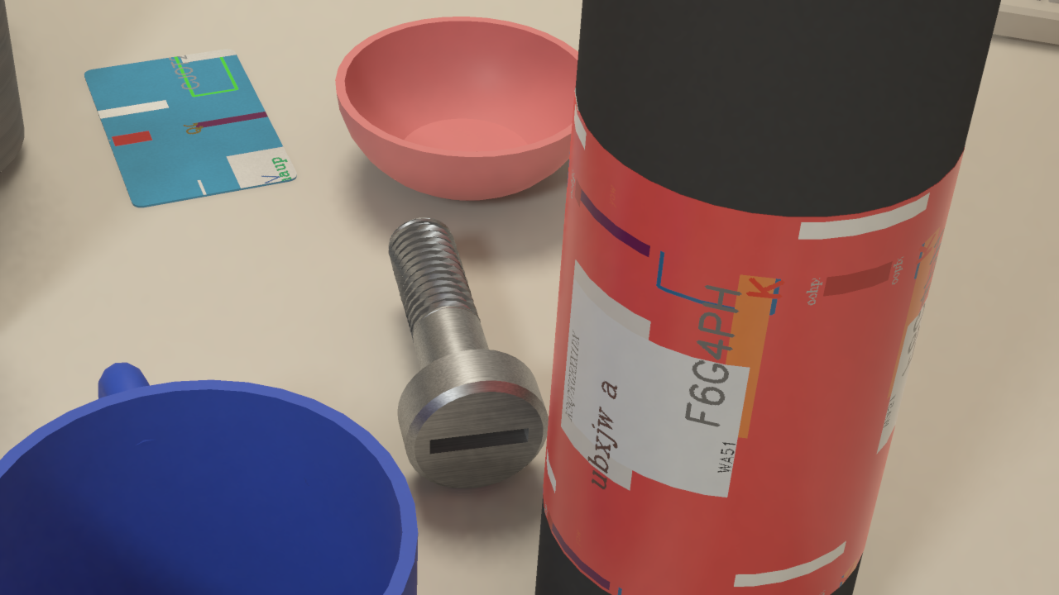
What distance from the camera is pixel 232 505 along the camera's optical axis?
38.4 centimetres

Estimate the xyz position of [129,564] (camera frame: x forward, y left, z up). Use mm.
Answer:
(386, 89, -59)

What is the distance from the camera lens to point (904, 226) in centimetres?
32.0

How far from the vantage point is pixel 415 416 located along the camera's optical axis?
442mm

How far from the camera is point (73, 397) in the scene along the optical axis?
0.483 m

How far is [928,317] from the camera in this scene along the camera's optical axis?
53.0 cm

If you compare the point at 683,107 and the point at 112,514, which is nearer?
the point at 683,107

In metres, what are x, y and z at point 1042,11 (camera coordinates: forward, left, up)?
(0.656, -0.193, 0.108)

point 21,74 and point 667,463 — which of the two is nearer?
point 667,463

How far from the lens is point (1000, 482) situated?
47.6 centimetres

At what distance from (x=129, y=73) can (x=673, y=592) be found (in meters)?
0.326

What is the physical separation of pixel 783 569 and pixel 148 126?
30.7 centimetres

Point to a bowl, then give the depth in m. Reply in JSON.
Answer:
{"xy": [461, 105], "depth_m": 0.597}

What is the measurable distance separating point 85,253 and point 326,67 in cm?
13.1

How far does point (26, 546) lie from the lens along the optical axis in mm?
356

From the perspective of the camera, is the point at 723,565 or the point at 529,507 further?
the point at 529,507

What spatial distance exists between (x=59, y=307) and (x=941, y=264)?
27.2 centimetres

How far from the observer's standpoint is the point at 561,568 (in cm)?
39.7

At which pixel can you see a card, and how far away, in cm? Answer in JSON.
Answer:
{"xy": [187, 128], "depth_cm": 58.8}
